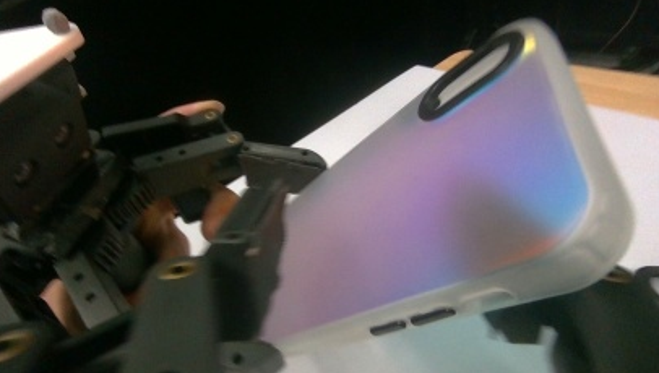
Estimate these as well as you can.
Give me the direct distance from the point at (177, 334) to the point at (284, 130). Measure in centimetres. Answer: 106.7 cm
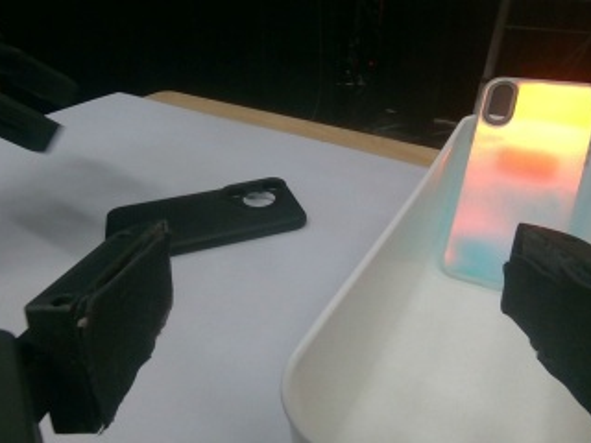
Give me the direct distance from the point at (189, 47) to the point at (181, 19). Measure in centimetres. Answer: 10.1 cm
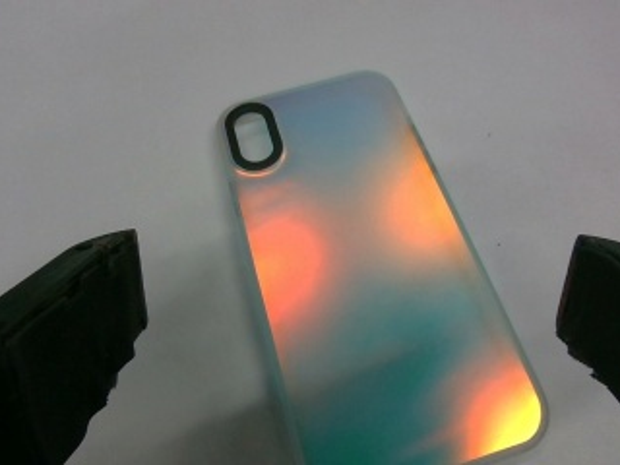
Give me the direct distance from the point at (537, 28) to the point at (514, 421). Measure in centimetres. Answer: 17.0 cm
